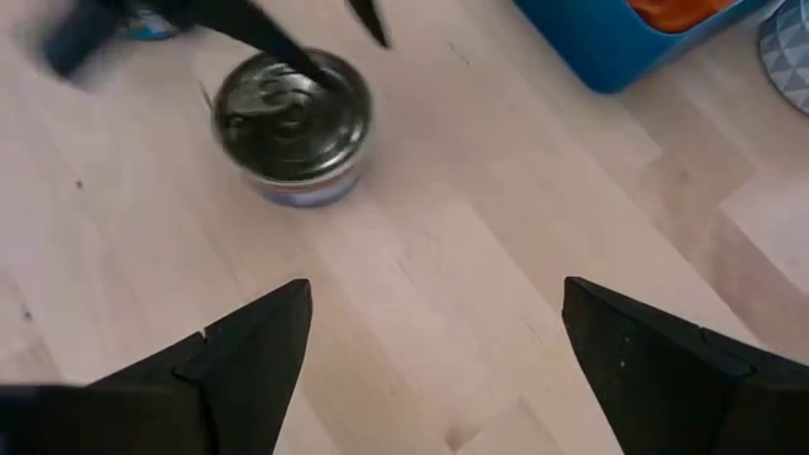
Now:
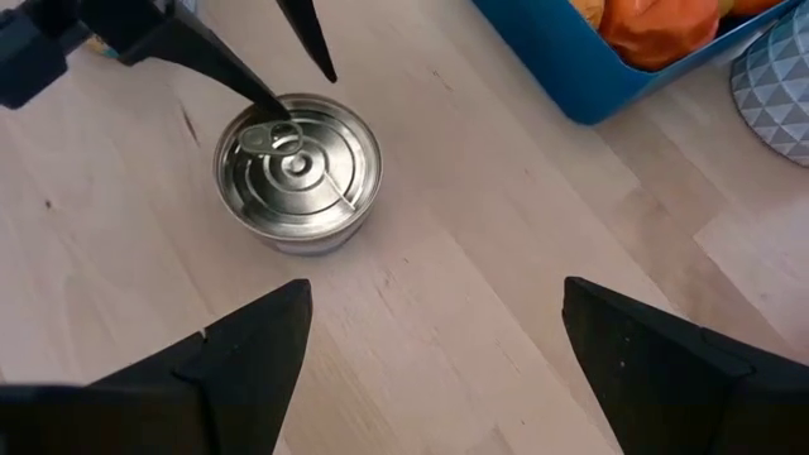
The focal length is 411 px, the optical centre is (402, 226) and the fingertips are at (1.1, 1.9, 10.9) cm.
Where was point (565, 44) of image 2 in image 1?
[586, 10]
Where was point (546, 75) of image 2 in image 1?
[567, 44]
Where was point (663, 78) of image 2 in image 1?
[688, 41]
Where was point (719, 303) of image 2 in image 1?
[747, 271]
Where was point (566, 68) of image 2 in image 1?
[588, 36]
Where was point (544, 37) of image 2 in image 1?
[564, 4]
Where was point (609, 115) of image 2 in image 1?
[631, 82]
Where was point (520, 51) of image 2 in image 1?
[539, 22]
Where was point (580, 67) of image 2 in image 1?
[602, 33]
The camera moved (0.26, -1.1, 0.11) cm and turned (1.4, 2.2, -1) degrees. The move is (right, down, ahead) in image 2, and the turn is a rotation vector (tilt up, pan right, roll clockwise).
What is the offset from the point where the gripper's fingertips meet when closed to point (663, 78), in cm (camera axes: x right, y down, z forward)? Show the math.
In image 1: (688, 41)
Lens distortion: small, but the parallax is too slight for a reliable depth
Estimated depth ≈ 26.5 cm
Right of the camera ≈ 17.0 cm
Down from the camera ≈ -9.7 cm
From the fingertips = (right, down, depth) - fingertips = (17.0, -9.7, 26.5) - (1.1, 1.9, 10.9) = (15.9, -11.6, 15.6) cm
Between the fingers? no
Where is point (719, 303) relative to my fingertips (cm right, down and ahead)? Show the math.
In image 1: (747, 271)
Lens distortion: small
With the camera's turn undone = (747, 271) rotated by (-1.4, -2.2, 1) degrees = (721, 285)
Shift in y = 285 - 303 = -18 px
Pixels from centre = 285 - 226 = 59 px
Depth = (focal length * move down - pixels from centre * move ahead) / shift = (411 * (-1.1) - 59 * 0.11) / (-18) = (-452.1 - 6.49) / (-18) = -458.59 / (-18) = 25.5 cm
Right of the camera ≈ 20.0 cm
Down from the camera ≈ 4.8 cm
From the fingertips = (right, down, depth) - fingertips = (20.0, 4.8, 25.5) - (1.1, 1.9, 10.9) = (18.9, 2.9, 14.6) cm
Between the fingers? no
